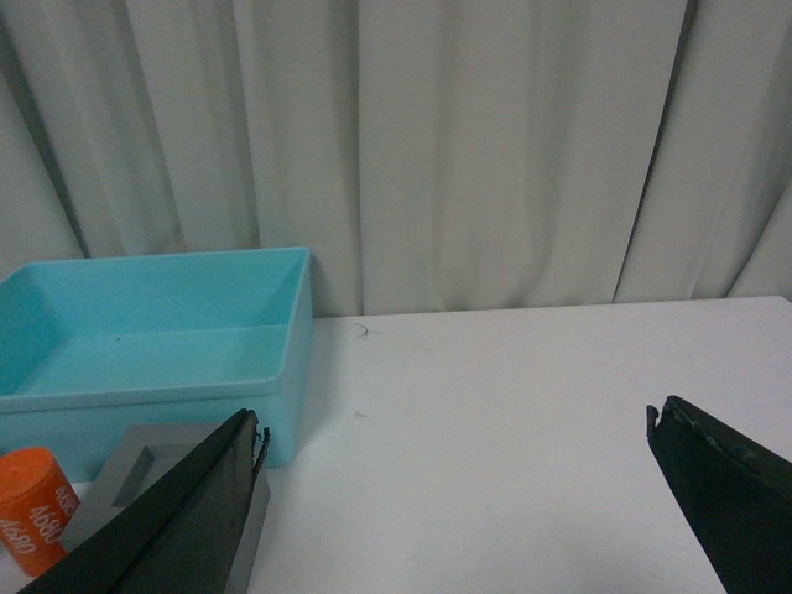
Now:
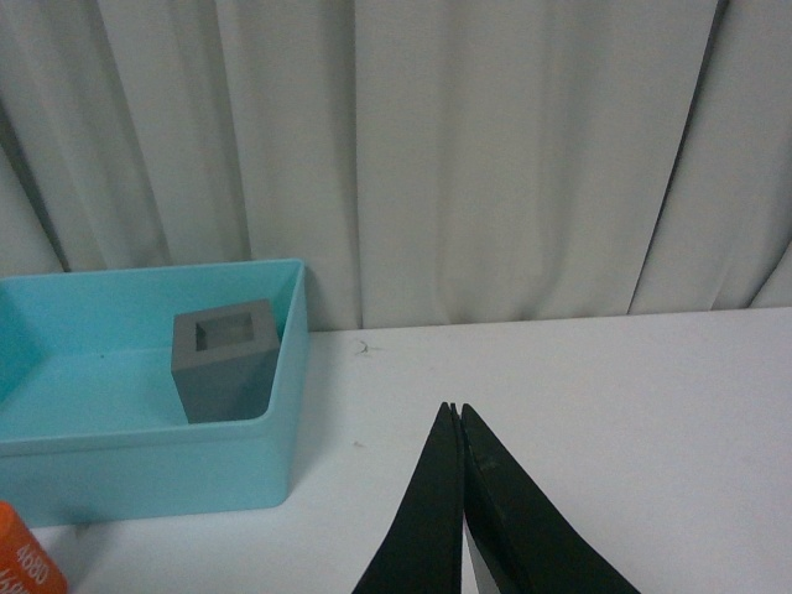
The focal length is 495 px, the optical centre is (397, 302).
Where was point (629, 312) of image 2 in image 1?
[613, 300]
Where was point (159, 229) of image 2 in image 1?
[174, 218]
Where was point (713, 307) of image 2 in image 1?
[692, 296]
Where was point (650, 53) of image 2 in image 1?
[626, 58]
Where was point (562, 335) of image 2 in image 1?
[550, 322]
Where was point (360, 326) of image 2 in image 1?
[361, 312]
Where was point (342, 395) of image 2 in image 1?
[344, 372]
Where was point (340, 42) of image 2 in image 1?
[345, 46]
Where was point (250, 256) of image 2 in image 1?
[259, 245]
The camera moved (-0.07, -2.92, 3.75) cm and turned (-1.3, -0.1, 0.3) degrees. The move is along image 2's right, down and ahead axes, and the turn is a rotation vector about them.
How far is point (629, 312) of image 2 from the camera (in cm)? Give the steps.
Match in image 1: (613, 300)
Lens distortion: small
Without the rotation = (613, 300) rotated by (1.3, 0.1, -0.3) degrees = (614, 288)
Parallax in y = 288 - 312 = -24 px
Pixels from centre = 288 - 302 = -14 px
Depth = (focal length * move down - pixels from centre * move ahead) / parallax = (495 * (-2.92) - (-14) * 3.75) / (-24) = (-1445.4 - (-52.5)) / (-24) = -1392.9 / (-24) = 58.0 cm
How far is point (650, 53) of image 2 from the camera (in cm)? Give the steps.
Match in image 1: (626, 58)
Lens distortion: small
Without the rotation = (626, 58) rotated by (1.3, 0.1, -0.3) degrees = (628, 42)
Parallax in x = 628 - 650 = -22 px
Pixels from centre = 628 - 397 = 231 px
Depth = (focal length * move right - pixels from centre * move ahead) / parallax = (495 * (-0.07) - 231 * 3.75) / (-22) = (-34.65 - 866.25) / (-22) = -900.9 / (-22) = 40.9 cm
